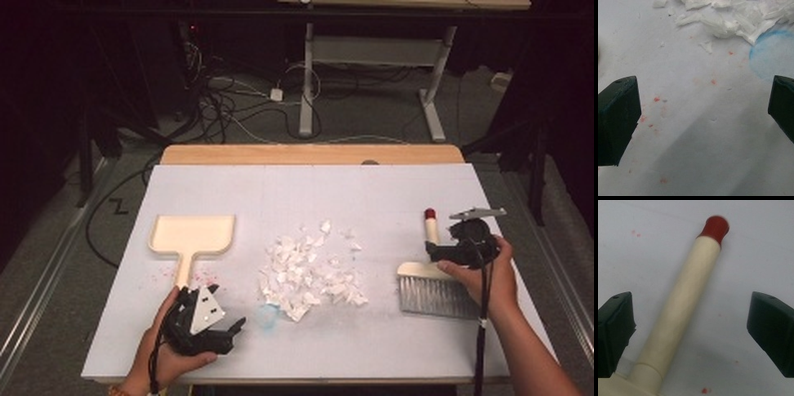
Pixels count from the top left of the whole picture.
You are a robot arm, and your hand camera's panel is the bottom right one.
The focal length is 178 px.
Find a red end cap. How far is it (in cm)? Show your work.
Pixel: (714, 225)
Opposite edges: (705, 224), (725, 234)
Size in pixels = √((725 - 705)² + (234 - 224)²) = 22 px
Real size ≈ 2.0 cm
Distance = focal length × real size / size in pixels = 178 × 2.0 / 22 = 16.2 cm
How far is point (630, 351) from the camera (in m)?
0.125
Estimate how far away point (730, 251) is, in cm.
16.7
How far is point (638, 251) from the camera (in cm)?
15.6
